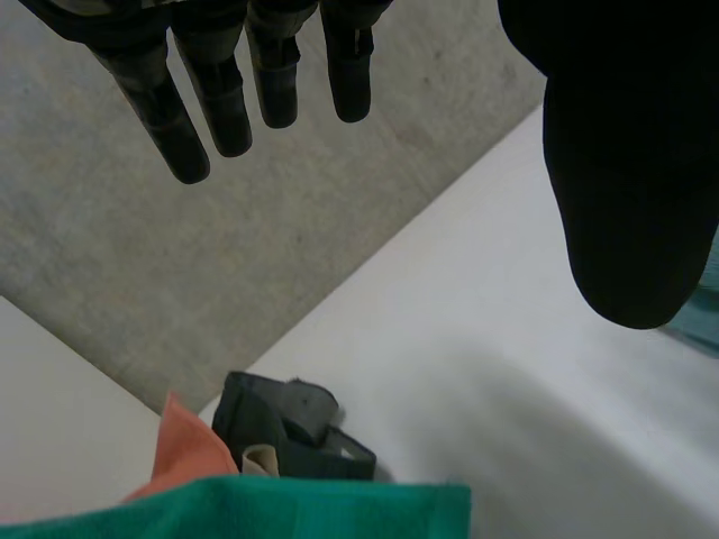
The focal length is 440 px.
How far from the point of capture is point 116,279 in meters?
0.65

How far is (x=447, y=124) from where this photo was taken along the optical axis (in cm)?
69.6

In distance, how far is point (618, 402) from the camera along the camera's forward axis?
240 mm

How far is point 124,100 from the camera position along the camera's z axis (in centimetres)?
59.4

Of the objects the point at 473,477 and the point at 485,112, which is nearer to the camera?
the point at 473,477

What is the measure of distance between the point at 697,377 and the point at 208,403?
677 millimetres

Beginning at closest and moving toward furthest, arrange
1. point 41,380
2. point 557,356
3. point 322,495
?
point 322,495, point 557,356, point 41,380

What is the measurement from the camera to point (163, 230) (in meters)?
0.65

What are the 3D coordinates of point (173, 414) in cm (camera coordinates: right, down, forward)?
(-17.7, 13.4, 41.5)

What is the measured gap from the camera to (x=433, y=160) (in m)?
0.71

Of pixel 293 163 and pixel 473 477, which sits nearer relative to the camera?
pixel 473 477

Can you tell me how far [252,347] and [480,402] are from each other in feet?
1.60

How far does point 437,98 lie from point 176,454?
596 mm

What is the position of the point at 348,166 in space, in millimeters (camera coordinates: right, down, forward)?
(-18, -164, 680)

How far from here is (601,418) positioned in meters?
0.24

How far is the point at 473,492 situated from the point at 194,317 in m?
0.54

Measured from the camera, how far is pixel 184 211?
0.65 m

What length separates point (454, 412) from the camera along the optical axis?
319 millimetres

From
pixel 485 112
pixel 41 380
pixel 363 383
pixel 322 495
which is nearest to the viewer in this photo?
pixel 322 495

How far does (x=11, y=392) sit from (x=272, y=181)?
0.43m

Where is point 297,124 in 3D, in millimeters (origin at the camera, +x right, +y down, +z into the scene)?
(-94, -220, 648)

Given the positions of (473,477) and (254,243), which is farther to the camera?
(254,243)

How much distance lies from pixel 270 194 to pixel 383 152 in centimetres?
18.7
